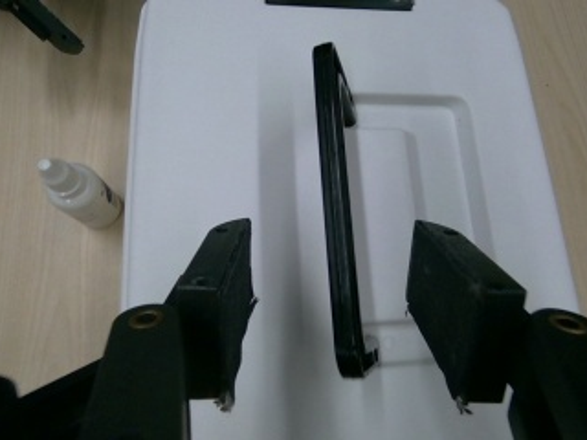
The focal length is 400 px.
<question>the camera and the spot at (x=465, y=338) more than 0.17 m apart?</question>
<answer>no</answer>
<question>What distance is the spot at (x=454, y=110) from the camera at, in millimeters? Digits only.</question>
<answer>179</answer>
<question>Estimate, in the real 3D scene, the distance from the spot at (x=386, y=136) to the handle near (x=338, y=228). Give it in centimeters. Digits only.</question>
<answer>7</answer>
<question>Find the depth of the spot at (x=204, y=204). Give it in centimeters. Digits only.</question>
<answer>15</answer>
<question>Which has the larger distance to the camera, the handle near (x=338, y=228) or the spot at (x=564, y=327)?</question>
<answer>handle near (x=338, y=228)</answer>
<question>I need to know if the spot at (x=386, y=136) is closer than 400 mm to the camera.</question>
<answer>yes</answer>
